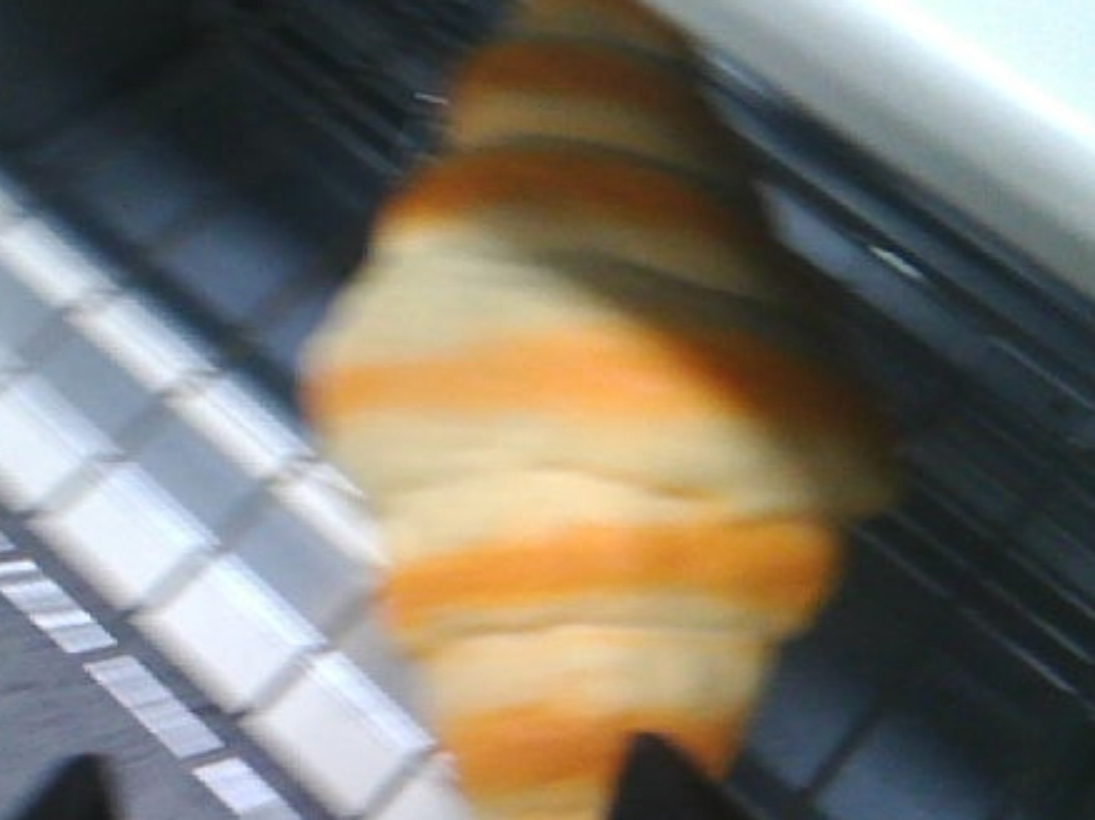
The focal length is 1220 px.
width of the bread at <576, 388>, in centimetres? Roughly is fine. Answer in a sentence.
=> That'd be about 7 cm.
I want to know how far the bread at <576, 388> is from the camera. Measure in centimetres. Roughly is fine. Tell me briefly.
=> Close to 16 cm.
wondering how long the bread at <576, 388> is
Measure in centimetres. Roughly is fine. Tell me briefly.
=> Around 11 cm long.
